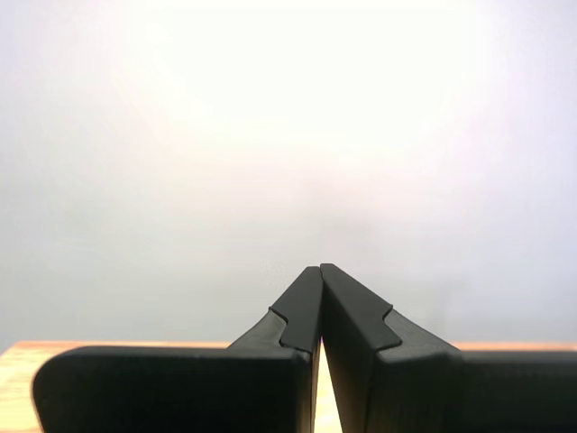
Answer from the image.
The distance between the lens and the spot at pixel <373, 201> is 41 inches.
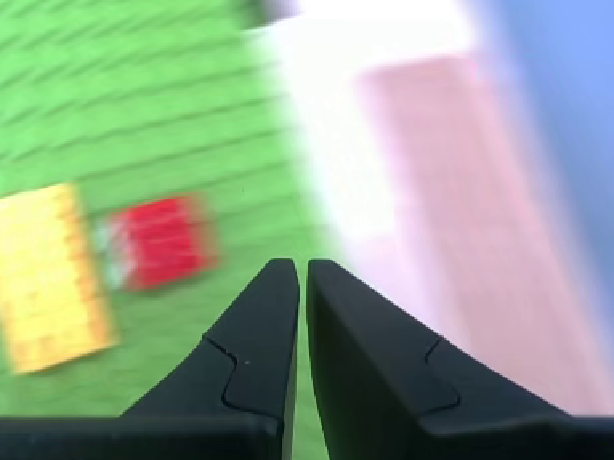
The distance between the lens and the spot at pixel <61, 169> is 10 inches.
